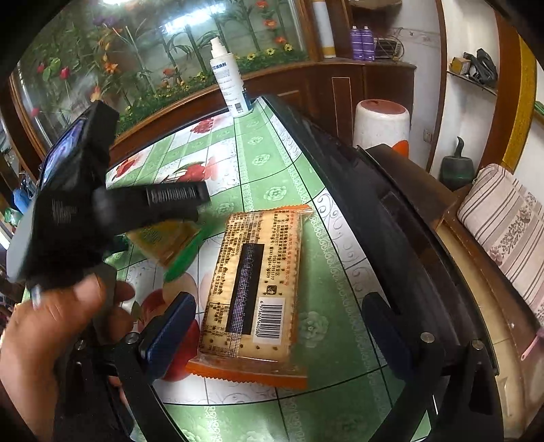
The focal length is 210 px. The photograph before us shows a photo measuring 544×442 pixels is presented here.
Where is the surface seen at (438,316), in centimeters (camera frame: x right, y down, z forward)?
(9.9, 5.0, 9.3)

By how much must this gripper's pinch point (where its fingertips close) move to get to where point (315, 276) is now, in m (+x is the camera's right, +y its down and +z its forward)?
(0.023, -0.009, 0.004)

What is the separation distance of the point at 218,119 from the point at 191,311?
0.402 meters

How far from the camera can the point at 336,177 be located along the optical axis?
6.51 inches

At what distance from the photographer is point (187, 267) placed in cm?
16.3

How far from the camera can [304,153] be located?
7.51 inches

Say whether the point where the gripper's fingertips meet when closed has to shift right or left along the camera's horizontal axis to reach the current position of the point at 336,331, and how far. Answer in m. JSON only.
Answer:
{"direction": "right", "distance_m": 0.033}

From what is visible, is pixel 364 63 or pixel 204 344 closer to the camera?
pixel 204 344

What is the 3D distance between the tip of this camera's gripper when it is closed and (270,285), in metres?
0.016

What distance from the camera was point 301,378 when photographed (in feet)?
0.285

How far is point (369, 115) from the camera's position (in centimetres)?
74.2

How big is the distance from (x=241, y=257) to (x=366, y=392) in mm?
113

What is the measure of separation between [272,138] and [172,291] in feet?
0.711

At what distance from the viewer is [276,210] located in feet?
0.493

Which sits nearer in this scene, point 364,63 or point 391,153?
point 391,153

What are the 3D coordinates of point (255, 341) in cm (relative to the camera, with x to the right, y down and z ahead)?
(-1.2, 5.6, 9.8)

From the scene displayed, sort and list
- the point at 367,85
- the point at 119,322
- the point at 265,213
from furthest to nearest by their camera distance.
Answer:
the point at 367,85, the point at 265,213, the point at 119,322

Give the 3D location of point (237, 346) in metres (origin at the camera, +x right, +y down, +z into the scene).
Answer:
(-0.021, 0.059, 0.098)

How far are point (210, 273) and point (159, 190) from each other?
0.247 feet

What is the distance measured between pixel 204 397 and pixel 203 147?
329 millimetres

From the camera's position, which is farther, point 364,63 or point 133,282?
point 364,63

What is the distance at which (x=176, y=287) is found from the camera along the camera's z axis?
0.153 m

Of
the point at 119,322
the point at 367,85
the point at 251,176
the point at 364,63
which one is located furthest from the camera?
the point at 367,85

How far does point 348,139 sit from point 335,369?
1.296 metres

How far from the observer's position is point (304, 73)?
2.863 ft

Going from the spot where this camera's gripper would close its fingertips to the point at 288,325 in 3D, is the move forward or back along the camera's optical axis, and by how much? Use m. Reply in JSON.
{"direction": "back", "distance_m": 0.029}

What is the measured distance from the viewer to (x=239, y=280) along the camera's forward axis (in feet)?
0.400
